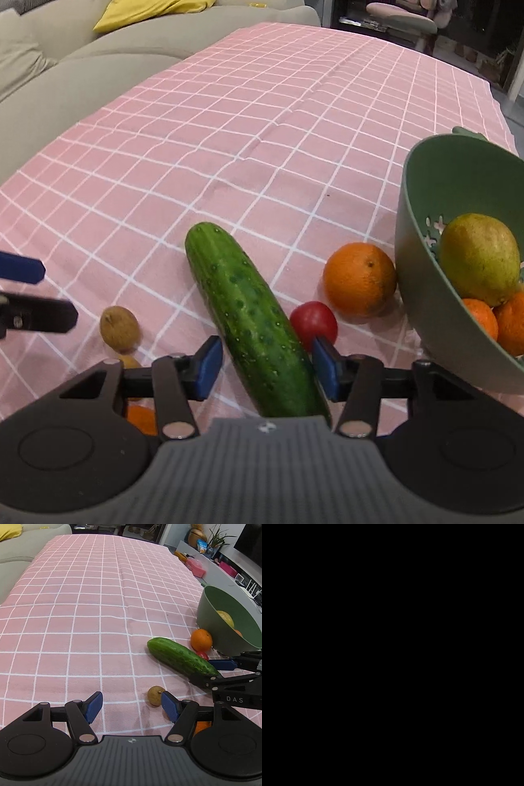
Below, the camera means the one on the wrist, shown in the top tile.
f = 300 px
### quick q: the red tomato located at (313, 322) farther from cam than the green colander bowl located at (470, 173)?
No.

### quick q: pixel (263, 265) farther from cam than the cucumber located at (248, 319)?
Yes.

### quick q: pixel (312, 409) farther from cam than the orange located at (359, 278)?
No.

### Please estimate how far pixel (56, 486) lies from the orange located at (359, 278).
It comes to 16.6 centimeters.

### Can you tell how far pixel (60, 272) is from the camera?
That's 21.2 centimeters.

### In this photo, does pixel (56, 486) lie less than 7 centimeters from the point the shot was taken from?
Yes.

